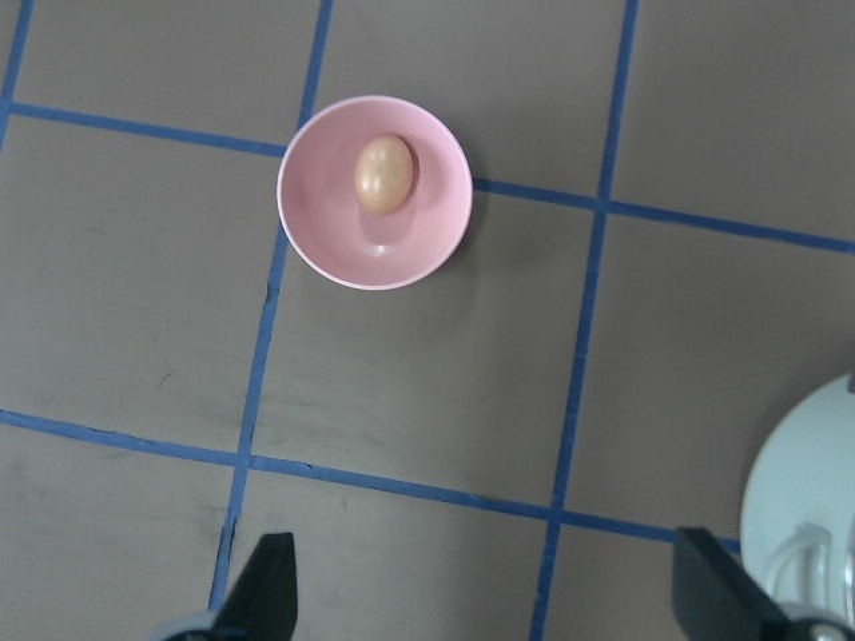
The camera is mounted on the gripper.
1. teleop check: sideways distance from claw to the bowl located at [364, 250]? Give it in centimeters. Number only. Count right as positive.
-6.4
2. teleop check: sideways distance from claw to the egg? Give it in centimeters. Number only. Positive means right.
-4.7
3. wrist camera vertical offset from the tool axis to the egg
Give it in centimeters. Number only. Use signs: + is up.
14.1
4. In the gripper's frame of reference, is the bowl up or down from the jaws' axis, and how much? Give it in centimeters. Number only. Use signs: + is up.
7.9
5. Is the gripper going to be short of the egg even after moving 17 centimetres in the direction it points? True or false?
true
